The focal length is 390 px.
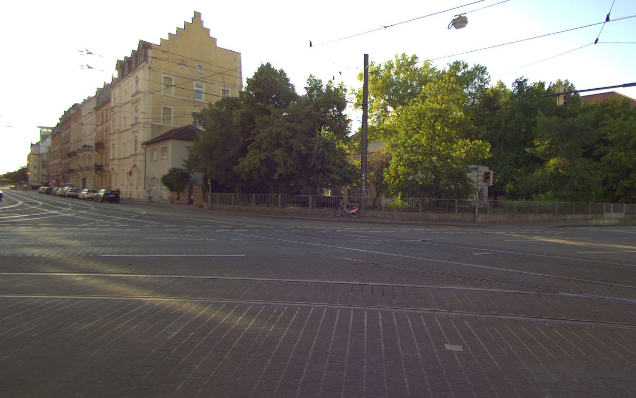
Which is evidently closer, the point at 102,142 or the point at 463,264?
the point at 463,264

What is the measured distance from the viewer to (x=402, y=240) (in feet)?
41.2

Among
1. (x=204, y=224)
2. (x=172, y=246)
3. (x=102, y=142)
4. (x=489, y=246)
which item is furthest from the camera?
(x=102, y=142)

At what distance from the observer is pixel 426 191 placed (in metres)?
26.5

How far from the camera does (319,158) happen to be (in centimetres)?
2790

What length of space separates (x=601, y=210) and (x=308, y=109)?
26615mm

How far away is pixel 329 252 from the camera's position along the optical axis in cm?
966

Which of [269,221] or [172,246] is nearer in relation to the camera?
[172,246]

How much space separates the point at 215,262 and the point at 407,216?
60.3 feet

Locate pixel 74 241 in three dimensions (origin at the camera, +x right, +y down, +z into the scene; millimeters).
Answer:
(-6091, 1029, 10221)

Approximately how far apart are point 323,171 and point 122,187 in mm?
38142

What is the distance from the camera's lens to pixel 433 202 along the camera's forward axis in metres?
26.4

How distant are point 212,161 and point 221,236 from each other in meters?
18.3

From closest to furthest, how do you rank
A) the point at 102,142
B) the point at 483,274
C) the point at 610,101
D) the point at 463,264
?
the point at 483,274
the point at 463,264
the point at 610,101
the point at 102,142

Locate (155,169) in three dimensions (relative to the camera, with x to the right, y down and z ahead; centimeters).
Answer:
(-1777, -314, 4406)

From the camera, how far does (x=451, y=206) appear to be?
83.6 ft

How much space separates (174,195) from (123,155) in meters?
19.5

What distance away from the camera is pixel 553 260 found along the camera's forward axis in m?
9.27

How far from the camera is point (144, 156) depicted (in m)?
47.1

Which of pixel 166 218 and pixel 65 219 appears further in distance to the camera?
pixel 166 218

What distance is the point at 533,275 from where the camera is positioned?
24.5ft

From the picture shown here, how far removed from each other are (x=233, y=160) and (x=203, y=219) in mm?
12478

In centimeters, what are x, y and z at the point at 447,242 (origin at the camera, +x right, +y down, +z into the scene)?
(420, 133, 1254)
